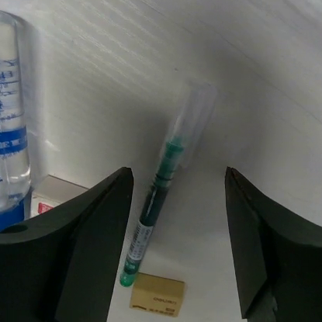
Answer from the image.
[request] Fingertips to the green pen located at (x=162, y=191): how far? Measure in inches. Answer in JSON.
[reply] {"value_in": 0.5}
